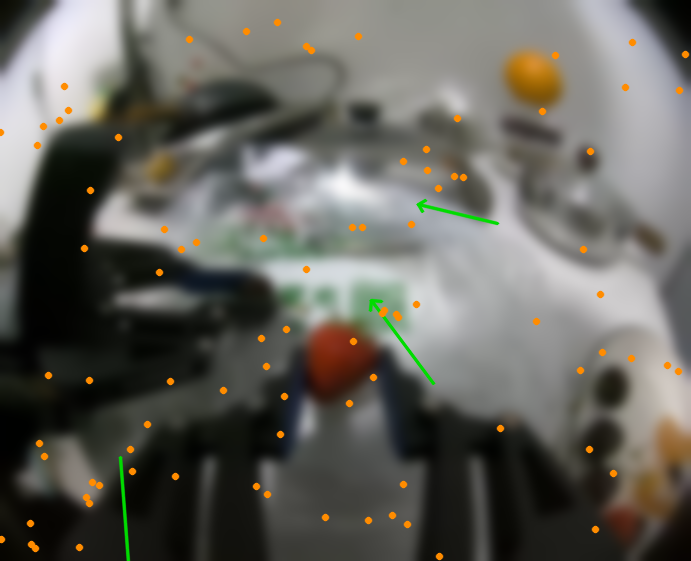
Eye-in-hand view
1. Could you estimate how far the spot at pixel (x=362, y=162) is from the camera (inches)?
9.8in or so.
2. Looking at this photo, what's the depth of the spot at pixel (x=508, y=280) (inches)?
That's 4.9in.
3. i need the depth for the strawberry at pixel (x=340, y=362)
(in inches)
I'd estimate 4.1in.
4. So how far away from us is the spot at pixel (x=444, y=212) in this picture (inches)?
Roughly 5.9in from the viewpoint.
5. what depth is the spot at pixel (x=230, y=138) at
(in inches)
11.5in or so.
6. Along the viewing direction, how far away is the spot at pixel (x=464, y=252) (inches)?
Close to 5.6in.
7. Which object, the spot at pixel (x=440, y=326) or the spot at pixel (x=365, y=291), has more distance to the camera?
The spot at pixel (x=365, y=291) is the more distant one.
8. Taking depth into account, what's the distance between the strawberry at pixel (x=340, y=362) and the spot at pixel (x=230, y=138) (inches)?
12.8in or so.
